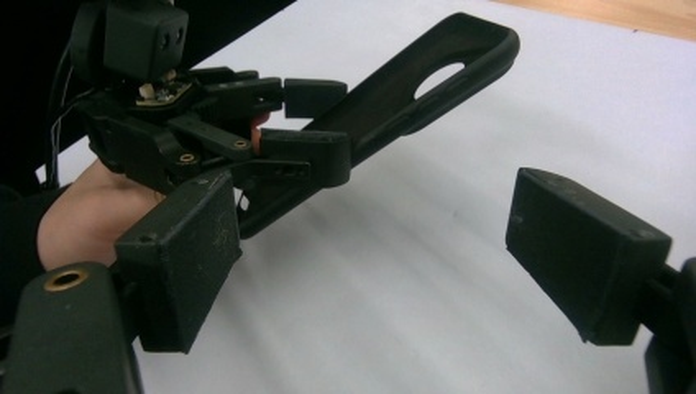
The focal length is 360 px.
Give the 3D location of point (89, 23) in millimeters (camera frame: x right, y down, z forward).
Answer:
(-112, -75, 153)

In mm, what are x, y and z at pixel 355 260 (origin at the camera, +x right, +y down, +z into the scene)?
(6, 44, 248)

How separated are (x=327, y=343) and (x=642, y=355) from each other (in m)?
0.16

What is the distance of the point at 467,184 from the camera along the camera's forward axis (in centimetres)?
26.1

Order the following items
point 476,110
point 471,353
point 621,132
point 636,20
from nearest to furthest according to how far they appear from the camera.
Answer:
point 471,353 < point 621,132 < point 476,110 < point 636,20

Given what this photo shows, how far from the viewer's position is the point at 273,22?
50.4cm

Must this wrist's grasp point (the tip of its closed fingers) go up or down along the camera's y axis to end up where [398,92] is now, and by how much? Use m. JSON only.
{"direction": "up", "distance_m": 0.065}

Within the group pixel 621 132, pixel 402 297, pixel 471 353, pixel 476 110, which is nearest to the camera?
pixel 471 353

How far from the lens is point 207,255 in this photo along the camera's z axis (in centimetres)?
8.3

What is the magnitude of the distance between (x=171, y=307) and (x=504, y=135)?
0.27 meters

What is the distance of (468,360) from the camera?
7.61 inches

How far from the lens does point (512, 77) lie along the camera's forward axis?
317 millimetres

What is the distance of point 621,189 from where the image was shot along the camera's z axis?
0.23 m

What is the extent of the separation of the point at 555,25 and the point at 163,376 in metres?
0.45

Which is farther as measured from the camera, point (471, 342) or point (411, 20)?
point (411, 20)

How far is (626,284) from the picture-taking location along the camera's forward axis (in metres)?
0.06

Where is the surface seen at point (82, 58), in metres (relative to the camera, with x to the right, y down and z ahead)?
(-0.117, -0.061, 0.156)

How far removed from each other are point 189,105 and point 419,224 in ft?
0.54

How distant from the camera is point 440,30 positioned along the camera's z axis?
0.658ft

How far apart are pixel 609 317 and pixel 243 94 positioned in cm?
19.8

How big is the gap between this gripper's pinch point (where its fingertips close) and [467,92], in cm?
7.4

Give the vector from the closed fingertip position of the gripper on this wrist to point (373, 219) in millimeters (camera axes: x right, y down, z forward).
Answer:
(10, 10, 152)

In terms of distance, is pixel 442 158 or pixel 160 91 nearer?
pixel 160 91

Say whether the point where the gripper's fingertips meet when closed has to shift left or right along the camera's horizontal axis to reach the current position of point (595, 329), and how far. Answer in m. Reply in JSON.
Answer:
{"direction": "right", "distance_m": 0.037}

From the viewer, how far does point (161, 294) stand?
0.07m

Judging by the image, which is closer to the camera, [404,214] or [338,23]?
[404,214]

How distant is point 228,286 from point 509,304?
18.9 centimetres
